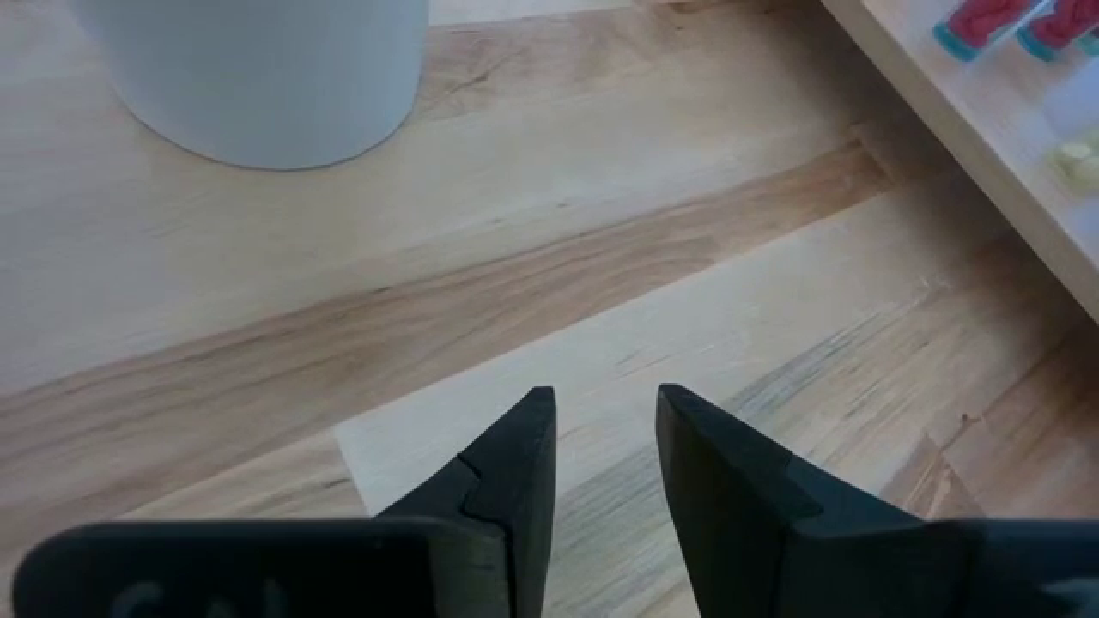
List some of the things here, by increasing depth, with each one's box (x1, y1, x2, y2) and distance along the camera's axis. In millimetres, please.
1. white cylindrical container: [70, 0, 428, 170], 135 mm
2. wooden tray: [824, 0, 1099, 319], 222 mm

